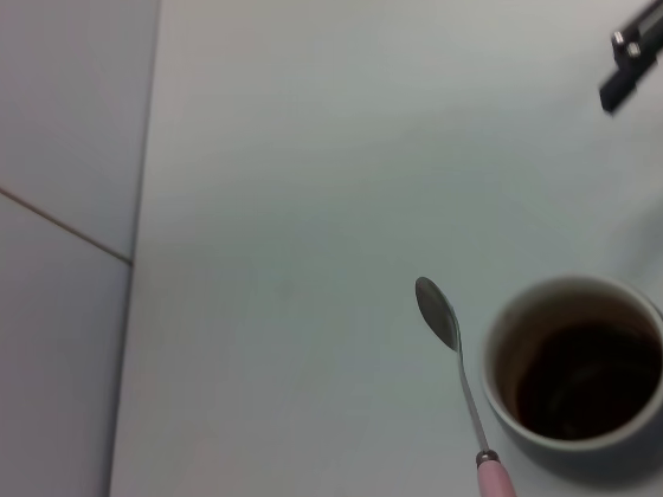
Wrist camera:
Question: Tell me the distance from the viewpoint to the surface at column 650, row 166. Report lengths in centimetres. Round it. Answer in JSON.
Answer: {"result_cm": 42}

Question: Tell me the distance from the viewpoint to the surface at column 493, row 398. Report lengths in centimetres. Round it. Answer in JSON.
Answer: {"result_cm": 32}

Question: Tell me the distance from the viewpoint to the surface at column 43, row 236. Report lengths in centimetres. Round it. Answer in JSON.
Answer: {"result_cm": 51}

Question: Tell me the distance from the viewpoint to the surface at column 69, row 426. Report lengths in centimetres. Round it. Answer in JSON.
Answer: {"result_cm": 50}

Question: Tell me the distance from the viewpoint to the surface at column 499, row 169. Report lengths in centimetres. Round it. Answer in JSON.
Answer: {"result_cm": 46}

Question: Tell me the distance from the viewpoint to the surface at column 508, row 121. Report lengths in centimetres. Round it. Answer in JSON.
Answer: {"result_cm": 47}

